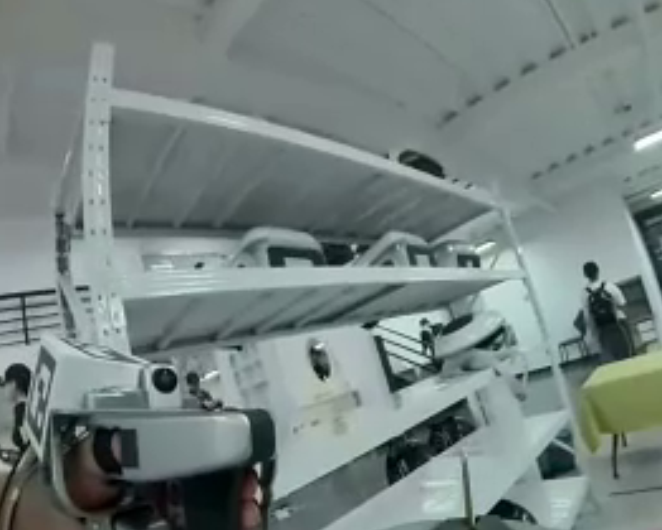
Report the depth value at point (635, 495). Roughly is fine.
1.4 metres
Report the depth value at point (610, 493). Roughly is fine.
1.5 metres
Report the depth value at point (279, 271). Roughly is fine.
0.9 metres
